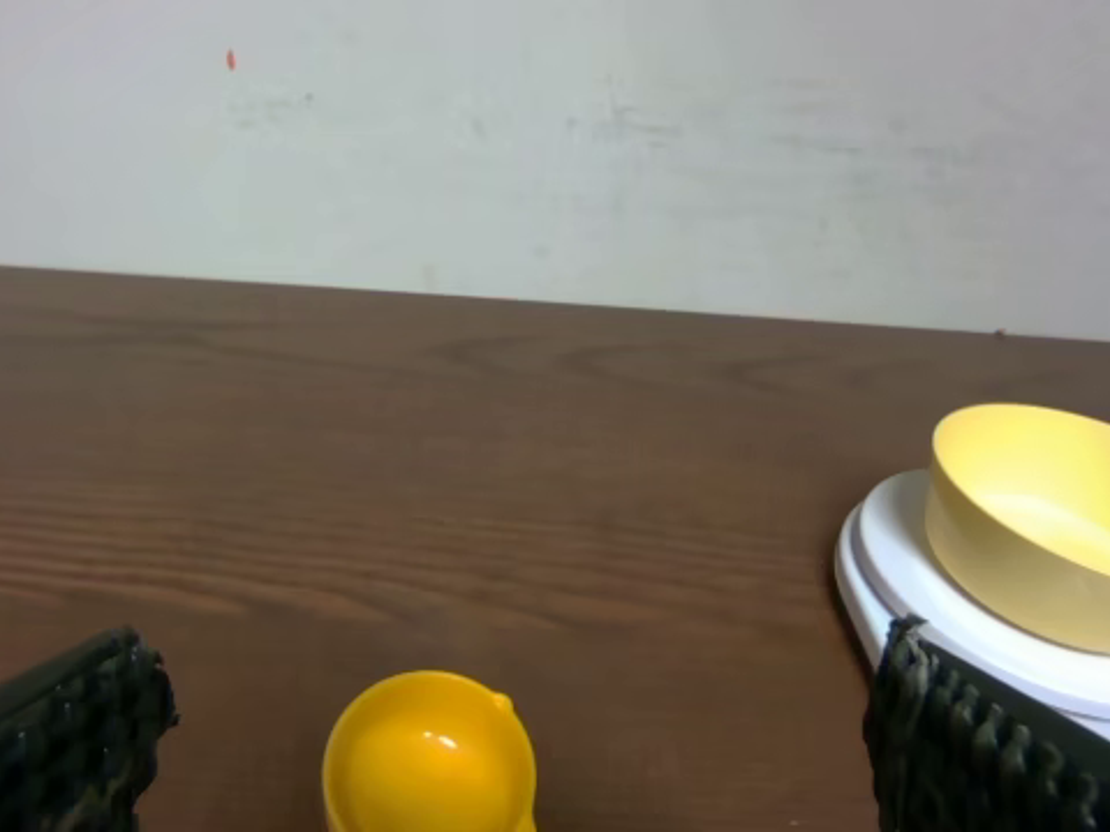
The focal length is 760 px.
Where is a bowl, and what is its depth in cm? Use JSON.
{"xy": [1090, 532], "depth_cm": 32.9}
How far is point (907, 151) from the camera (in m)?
0.555
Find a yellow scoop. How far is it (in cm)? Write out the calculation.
Location: (428, 759)
Endpoints: (327, 751), (530, 751)
Size in the image = 530 − 327 = 203 px
Physical size ≈ 6.3 cm
Distance = focal length × physical size ÷ size in the image = 760 × 6.3 ÷ 203 = 23.6 cm
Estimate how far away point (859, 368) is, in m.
0.556
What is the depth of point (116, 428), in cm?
41.9
